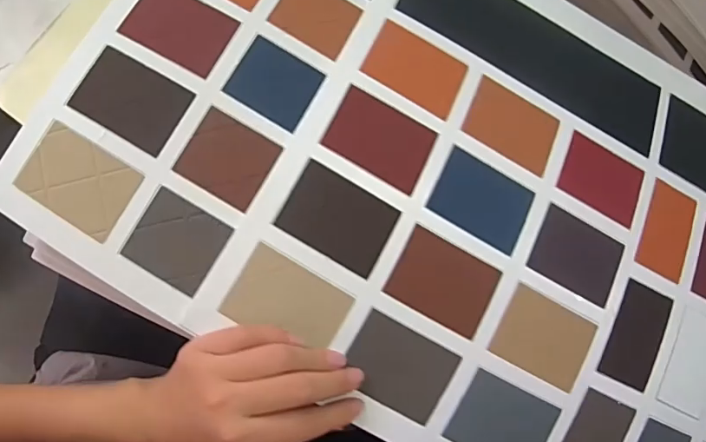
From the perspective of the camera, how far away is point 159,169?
0.992 feet

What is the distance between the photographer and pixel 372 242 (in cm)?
33.3

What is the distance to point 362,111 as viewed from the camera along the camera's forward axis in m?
0.347

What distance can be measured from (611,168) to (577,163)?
0.104ft

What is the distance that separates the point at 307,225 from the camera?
1.067ft

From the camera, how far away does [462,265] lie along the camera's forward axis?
341 mm

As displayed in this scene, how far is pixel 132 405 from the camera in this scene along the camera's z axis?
0.293 meters

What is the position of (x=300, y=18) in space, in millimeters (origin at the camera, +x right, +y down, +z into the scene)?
(-32, -137, 346)

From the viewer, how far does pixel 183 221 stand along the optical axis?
11.95 inches

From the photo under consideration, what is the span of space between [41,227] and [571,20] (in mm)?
431

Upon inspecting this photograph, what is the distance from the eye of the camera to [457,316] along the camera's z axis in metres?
0.333

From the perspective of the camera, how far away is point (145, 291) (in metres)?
0.293

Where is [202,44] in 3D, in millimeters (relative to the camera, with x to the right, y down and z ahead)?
(-94, -114, 321)

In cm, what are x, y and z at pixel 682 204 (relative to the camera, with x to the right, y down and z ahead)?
(26.4, -0.5, 36.2)
